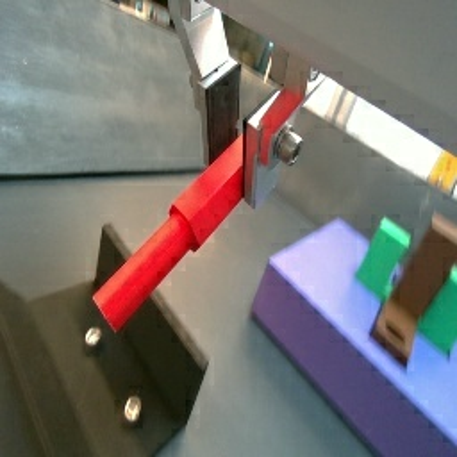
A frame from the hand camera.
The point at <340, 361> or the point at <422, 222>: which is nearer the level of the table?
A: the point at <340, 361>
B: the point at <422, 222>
A
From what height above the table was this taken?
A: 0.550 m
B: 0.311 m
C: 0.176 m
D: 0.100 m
C
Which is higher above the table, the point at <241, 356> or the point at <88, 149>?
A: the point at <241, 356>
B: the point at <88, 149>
B
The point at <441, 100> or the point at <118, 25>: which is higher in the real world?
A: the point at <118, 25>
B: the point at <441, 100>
B
